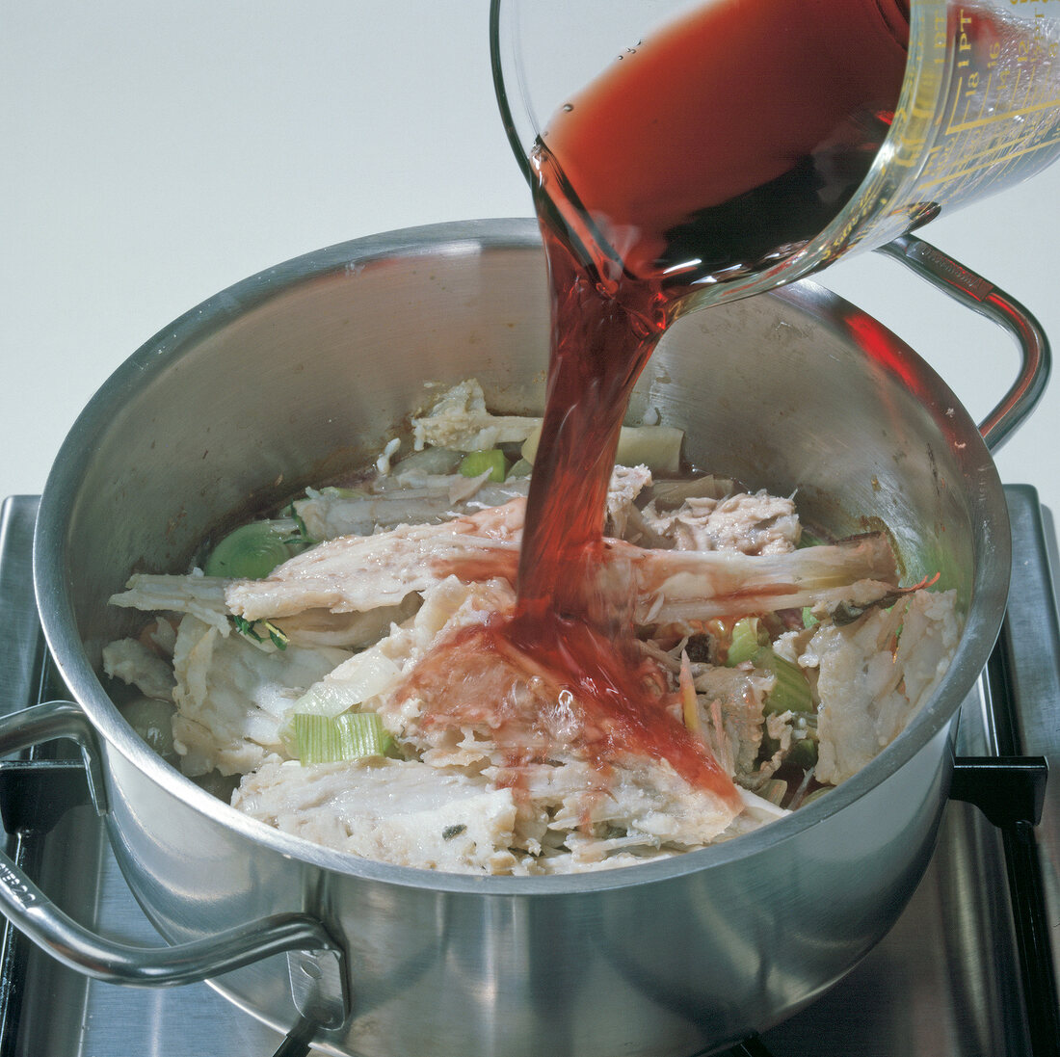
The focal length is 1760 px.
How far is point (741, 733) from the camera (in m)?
0.461
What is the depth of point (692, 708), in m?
0.454
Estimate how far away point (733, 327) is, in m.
0.518
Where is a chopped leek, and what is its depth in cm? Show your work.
Location: (339, 737)
Edges: (295, 738), (390, 737)
Span in the image = √((390 - 295)² + (738 - 737)²) = 95 px
True span ≈ 2.5 cm
Distance = focal length · true span / span in the image = 1760 · 2.5 / 95 = 46.3 cm
